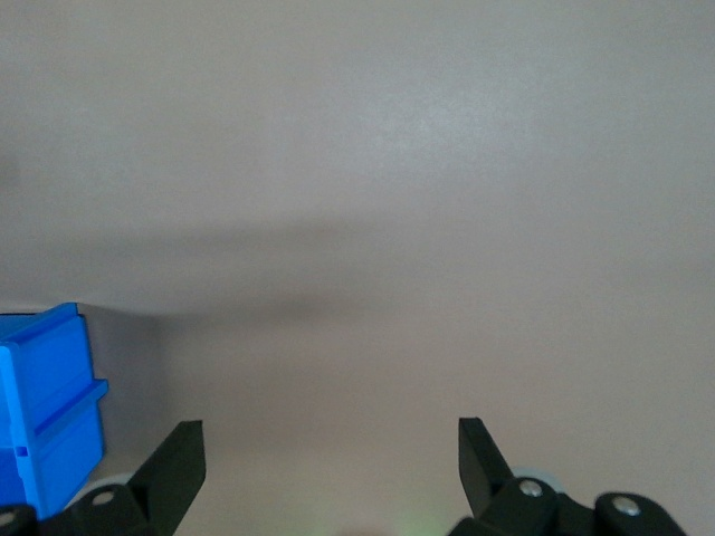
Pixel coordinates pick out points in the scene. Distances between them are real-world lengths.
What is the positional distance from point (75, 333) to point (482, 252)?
21.54 inches

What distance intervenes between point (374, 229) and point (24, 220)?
0.460 meters

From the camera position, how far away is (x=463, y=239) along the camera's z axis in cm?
55.8

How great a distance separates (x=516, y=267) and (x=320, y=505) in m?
0.458

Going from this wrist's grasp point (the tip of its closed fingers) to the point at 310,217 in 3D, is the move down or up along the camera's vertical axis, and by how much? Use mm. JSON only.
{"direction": "up", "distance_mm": 127}

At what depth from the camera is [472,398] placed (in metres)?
0.608

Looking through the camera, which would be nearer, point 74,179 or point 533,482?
point 533,482

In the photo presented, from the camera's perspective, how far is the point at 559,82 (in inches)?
20.17

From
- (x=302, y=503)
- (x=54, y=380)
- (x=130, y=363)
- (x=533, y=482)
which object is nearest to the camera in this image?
(x=533, y=482)

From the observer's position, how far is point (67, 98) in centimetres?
52.7

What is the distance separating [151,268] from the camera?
0.574 meters

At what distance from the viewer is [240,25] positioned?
0.504 meters

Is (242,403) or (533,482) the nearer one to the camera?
(533,482)

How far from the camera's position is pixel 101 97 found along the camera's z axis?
1.724 feet

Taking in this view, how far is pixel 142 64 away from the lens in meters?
0.516

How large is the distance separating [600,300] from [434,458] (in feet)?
1.057

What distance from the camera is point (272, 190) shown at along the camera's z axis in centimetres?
54.8

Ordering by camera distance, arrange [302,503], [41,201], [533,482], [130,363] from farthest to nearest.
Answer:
[302,503]
[130,363]
[41,201]
[533,482]

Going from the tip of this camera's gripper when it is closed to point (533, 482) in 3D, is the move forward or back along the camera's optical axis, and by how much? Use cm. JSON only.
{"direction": "back", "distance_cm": 5.9}

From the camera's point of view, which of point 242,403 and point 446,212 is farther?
point 242,403

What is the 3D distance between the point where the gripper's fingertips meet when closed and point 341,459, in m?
0.520

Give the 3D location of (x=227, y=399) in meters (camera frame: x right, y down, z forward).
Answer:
(-0.190, 0.185, 0.616)

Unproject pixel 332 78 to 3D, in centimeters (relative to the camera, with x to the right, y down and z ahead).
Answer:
(-3.3, -22.9, 51.6)

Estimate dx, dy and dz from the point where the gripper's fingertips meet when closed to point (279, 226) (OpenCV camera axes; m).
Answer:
(-0.093, -0.116, 0.395)

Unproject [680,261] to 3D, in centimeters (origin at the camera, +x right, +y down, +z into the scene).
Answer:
(41.8, -1.0, 55.8)

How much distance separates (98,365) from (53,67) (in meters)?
0.391

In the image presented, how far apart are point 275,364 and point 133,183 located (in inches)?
11.88
